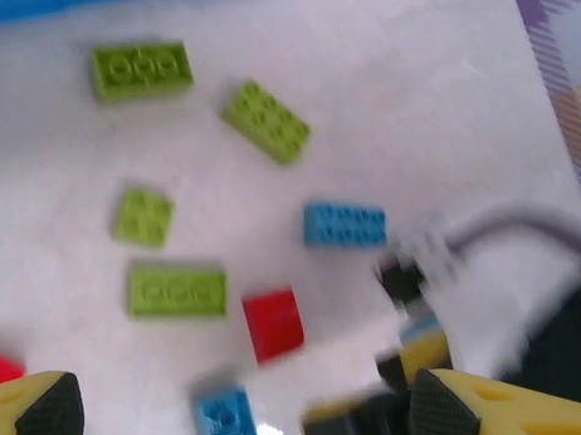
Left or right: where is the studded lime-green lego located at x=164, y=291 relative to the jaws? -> left
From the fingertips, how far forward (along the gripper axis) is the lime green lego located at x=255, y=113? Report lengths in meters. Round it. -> 0.28 m
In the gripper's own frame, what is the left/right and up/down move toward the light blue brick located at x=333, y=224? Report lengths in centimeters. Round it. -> 7 cm to the right and 10 cm down
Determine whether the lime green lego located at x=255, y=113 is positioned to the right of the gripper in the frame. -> yes
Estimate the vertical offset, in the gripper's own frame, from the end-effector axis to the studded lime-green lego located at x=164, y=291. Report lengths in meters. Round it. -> 0.11 m down
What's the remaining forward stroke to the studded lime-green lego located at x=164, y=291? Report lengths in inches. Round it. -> 8 in
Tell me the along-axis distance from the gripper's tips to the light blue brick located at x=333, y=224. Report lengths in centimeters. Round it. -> 26 cm
